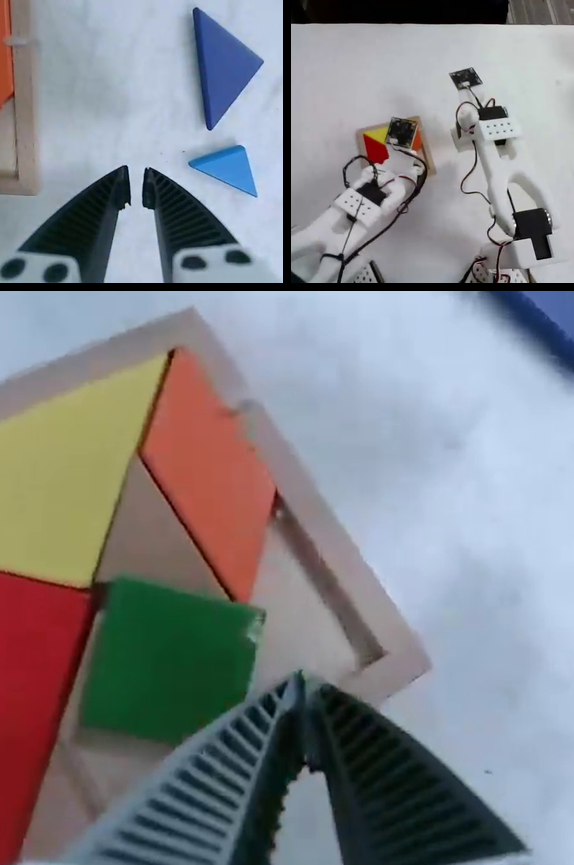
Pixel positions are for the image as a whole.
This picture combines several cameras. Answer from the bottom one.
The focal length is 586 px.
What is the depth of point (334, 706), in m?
0.114
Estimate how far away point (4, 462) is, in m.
0.141
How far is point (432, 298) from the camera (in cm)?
18.7
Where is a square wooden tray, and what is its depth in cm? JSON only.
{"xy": [350, 607], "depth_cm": 15.1}
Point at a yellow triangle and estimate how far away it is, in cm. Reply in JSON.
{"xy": [38, 485], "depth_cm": 14.1}
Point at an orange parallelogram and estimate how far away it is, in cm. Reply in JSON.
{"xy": [208, 470], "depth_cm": 14.8}
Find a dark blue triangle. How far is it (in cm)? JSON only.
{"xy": [548, 309], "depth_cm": 18.5}
